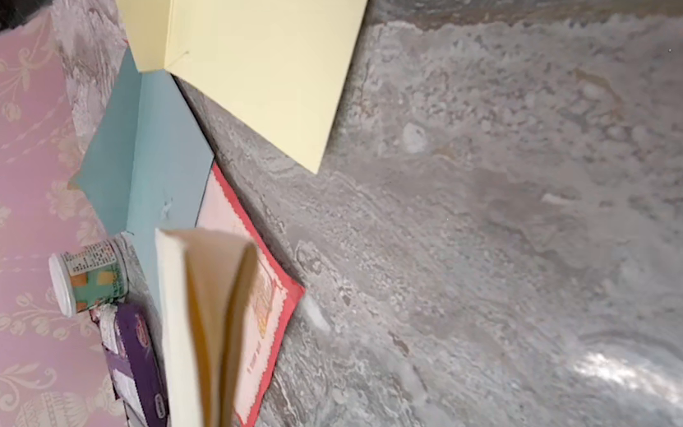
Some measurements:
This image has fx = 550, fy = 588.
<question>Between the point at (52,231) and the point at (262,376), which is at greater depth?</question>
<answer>the point at (52,231)</answer>
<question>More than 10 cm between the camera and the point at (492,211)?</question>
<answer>yes</answer>
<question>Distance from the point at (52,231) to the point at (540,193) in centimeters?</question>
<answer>about 66.3 cm</answer>
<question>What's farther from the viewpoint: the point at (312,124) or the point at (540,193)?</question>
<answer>the point at (312,124)</answer>
